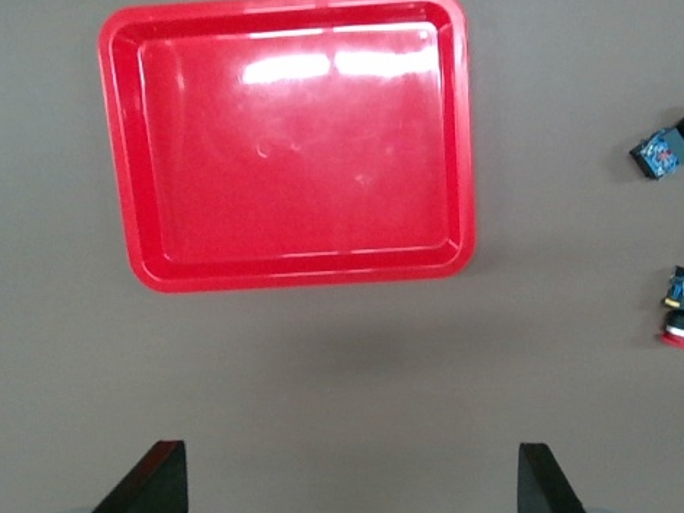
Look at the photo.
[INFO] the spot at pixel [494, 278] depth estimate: 22 inches
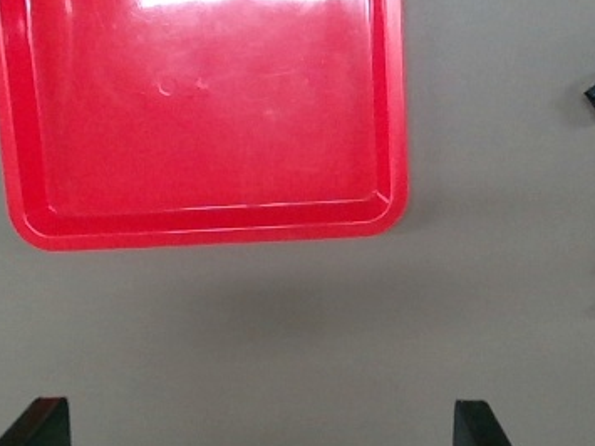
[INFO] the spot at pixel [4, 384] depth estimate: 24 inches
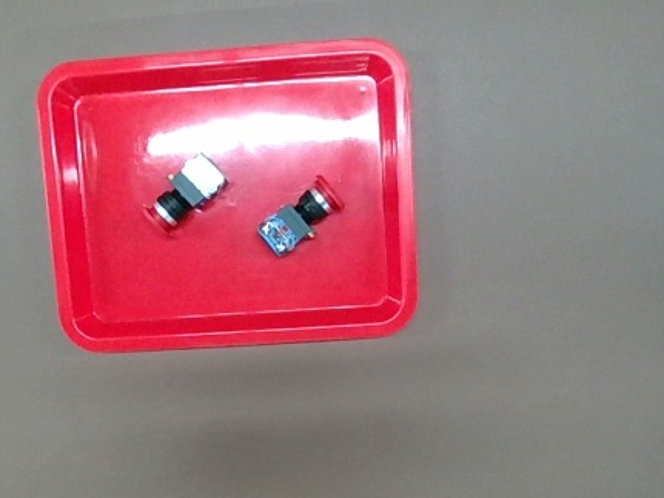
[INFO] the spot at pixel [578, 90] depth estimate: 23 inches
